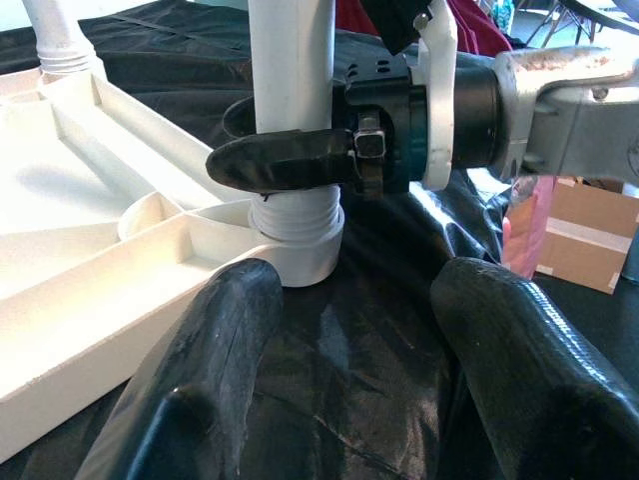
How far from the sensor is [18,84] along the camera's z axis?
0.33 meters

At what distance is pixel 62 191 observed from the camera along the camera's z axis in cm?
25.0

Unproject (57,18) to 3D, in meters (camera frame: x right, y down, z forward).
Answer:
(-0.214, -0.178, 0.324)

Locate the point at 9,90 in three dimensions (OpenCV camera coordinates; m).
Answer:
(-0.250, -0.119, 0.320)

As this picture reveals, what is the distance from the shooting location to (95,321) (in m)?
0.17

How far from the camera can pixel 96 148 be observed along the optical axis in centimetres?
26.8

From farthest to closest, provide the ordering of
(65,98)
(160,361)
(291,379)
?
(65,98) → (291,379) → (160,361)

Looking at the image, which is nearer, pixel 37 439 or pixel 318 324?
pixel 37 439

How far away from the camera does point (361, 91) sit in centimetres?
16.4

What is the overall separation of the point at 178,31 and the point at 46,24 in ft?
0.72

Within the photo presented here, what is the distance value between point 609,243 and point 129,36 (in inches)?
44.13

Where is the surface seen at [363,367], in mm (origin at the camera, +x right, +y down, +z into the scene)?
(18, 56, 179)

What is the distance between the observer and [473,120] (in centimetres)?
16.7

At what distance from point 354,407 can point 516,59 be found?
0.16 metres

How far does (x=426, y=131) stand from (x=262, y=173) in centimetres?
6.8

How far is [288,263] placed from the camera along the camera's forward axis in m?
0.20

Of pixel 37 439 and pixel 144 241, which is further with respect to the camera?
pixel 144 241

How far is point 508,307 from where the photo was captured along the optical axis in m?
0.07

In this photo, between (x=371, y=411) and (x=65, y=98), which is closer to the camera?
(x=371, y=411)

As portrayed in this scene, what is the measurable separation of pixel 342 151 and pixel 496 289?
0.319 ft

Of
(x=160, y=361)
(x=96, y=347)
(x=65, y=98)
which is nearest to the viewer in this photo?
(x=160, y=361)

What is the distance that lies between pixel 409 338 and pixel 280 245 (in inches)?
2.93

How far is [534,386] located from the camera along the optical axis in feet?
0.20
